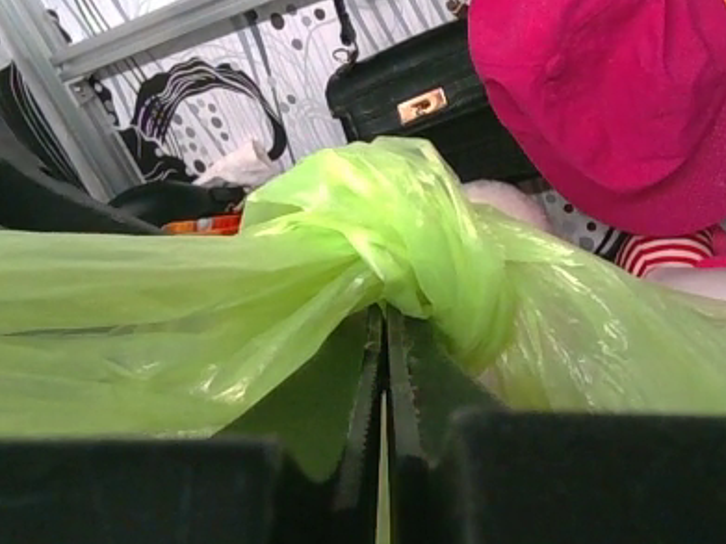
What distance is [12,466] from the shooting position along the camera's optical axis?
1.35 inches

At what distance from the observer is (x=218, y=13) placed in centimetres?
67.4

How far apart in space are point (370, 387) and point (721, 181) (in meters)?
0.49

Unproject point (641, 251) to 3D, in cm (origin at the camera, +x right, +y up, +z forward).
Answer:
(22.9, 1.7, 58.7)

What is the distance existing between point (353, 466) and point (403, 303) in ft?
0.20

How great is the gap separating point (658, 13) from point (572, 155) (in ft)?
0.34

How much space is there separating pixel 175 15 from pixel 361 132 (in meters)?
0.24

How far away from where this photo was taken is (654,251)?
579 mm

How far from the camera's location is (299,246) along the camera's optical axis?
13.4 cm

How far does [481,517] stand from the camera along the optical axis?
0.03m

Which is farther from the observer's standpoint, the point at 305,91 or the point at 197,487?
the point at 305,91

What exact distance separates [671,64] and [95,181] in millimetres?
655

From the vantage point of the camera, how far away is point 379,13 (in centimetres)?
62.4

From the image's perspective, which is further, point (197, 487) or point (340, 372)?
point (340, 372)

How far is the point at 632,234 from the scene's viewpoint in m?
0.60

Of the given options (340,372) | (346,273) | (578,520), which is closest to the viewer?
(578,520)

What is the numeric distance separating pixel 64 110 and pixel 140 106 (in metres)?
0.09

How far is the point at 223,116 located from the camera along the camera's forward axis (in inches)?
30.09

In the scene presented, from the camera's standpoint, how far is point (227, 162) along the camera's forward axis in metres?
0.78

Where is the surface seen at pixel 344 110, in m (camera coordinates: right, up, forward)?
(-0.016, 0.139, 0.612)

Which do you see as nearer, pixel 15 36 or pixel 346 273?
pixel 346 273

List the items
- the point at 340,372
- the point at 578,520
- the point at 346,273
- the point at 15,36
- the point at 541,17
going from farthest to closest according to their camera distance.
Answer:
the point at 15,36, the point at 541,17, the point at 346,273, the point at 340,372, the point at 578,520

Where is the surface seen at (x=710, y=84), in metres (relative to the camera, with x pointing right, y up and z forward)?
(0.220, 0.119, 0.442)
